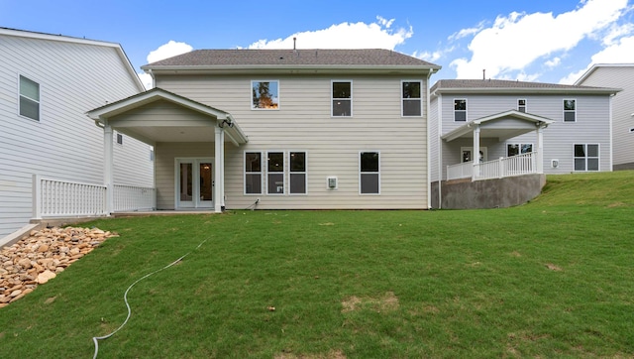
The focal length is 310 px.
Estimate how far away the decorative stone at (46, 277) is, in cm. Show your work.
Opposite edges: (37, 282), (54, 272)
Actual size ~ 30.8 cm
Apparent size = sqrt((54 - 37)**2 + (282 - 272)**2) = 20 px
Depth = focal length * actual size / apparent size = 310 * 30.8 / 20 = 477.4 cm
